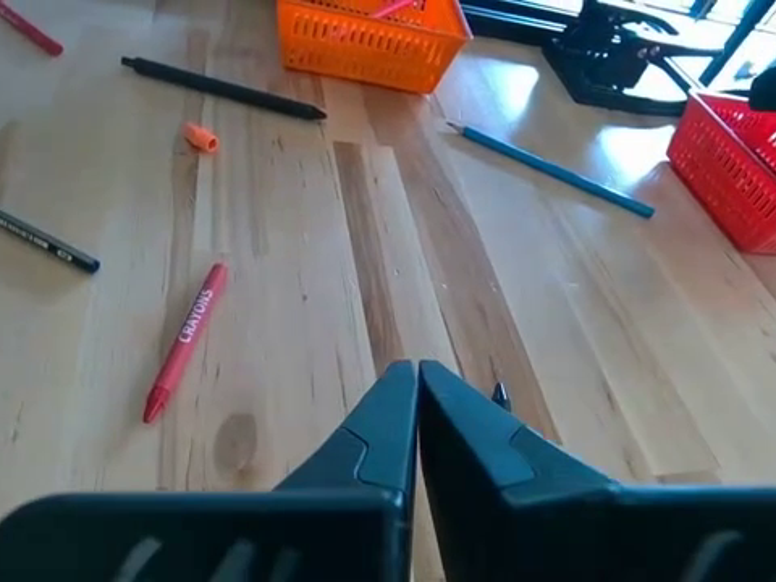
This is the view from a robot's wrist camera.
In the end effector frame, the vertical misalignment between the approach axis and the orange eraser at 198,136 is 3.2 centimeters up.
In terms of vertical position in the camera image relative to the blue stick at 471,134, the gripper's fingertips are further down.
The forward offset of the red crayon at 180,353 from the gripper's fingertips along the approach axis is 10.4 centimeters.
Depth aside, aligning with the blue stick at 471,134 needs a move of 6.6 centimeters right and 2.7 centimeters up.
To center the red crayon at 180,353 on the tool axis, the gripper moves 9.2 centimeters left and 4.7 centimeters down.
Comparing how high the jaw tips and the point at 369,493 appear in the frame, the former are higher.
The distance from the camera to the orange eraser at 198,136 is 31.9 centimeters.
